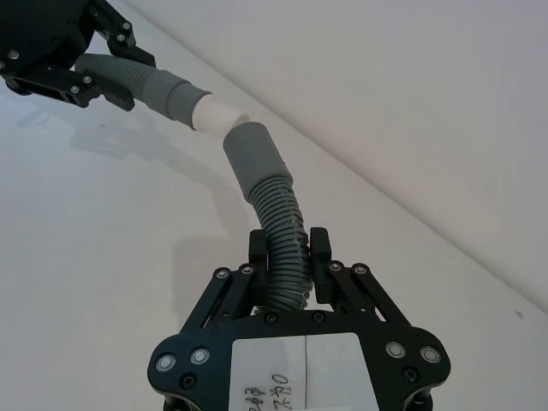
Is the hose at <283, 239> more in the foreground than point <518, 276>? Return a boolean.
True
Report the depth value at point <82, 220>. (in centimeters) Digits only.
29.4
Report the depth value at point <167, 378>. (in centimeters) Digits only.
9.5
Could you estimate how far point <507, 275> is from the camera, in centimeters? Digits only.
36.8
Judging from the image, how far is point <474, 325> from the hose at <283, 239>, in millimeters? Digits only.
267
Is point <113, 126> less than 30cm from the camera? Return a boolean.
False
